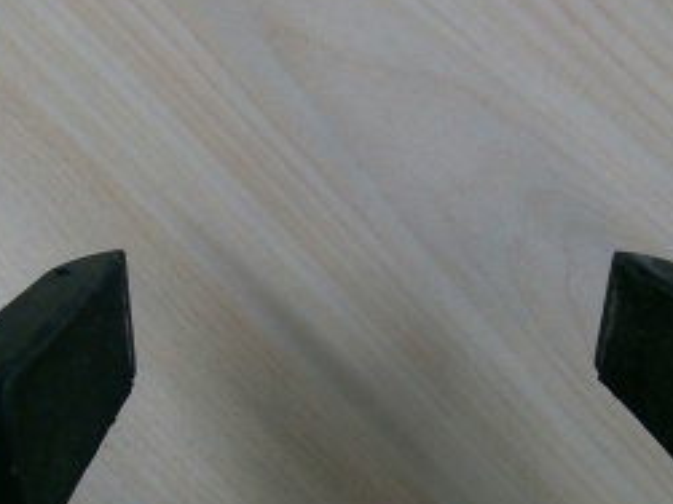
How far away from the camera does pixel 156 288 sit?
0.427 feet

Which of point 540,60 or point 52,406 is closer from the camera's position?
point 52,406

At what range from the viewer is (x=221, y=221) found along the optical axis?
13.3cm

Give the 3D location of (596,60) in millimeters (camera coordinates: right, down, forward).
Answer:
(65, -48, 147)

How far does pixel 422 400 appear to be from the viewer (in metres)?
0.133

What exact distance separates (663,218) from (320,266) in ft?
0.278

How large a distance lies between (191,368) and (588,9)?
0.431 feet

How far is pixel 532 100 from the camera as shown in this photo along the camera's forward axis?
14.4cm

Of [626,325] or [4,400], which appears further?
[626,325]

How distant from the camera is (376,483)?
0.428ft

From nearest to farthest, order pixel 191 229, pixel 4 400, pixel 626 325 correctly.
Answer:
pixel 4 400
pixel 626 325
pixel 191 229

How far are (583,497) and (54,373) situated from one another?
119mm

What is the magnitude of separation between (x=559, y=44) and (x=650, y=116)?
0.029 m

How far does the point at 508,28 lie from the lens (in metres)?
0.146

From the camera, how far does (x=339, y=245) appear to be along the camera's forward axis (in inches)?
5.33

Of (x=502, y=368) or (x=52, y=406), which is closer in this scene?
(x=52, y=406)

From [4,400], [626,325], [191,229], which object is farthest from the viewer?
[191,229]

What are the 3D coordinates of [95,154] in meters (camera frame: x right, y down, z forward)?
(-0.056, -0.023, 0.132)

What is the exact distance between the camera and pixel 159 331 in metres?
0.129

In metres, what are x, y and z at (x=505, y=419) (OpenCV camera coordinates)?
(0.038, 0.038, 0.135)

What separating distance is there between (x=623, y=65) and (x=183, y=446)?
14.0 cm

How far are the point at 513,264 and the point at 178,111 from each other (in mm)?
87

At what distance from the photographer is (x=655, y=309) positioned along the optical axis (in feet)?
0.269
